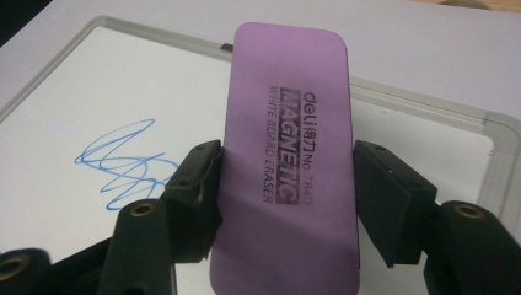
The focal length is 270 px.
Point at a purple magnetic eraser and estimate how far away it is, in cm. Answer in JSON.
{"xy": [284, 252], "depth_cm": 8.5}
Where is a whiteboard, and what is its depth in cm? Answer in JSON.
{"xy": [107, 119], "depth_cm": 25.3}
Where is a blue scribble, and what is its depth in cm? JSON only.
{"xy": [134, 184], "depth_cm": 21.0}
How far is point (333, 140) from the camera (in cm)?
9.5
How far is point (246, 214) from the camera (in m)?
0.09
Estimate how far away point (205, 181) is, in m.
0.08
